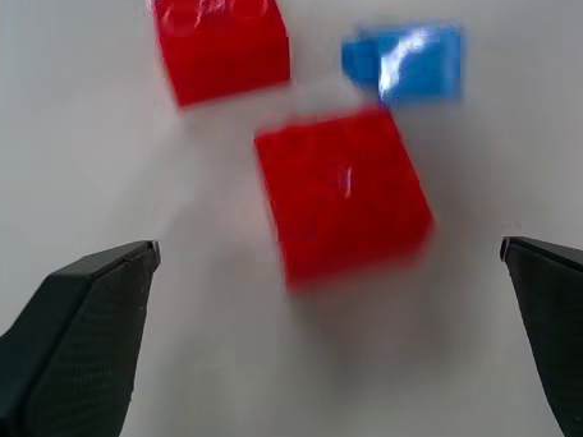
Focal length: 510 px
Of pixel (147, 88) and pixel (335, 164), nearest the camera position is pixel (335, 164).
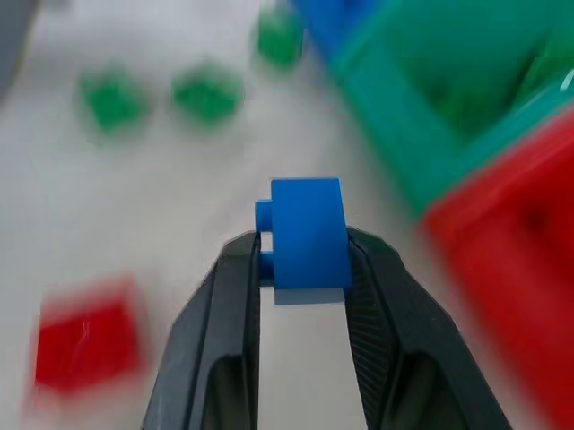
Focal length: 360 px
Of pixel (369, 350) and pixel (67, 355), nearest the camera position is pixel (369, 350).
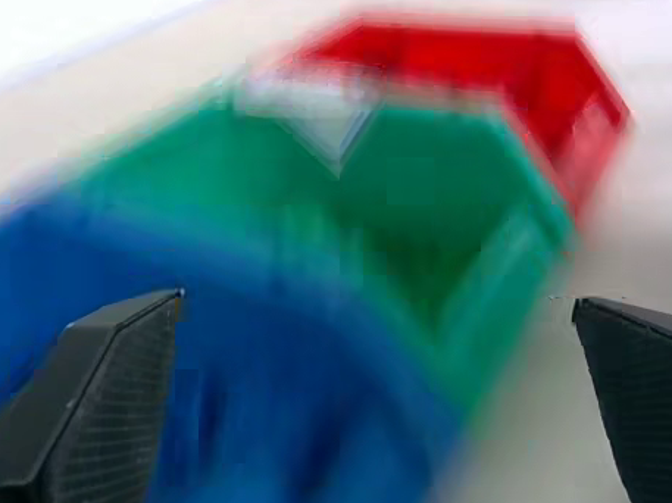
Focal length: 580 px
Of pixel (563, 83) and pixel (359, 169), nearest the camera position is pixel (359, 169).
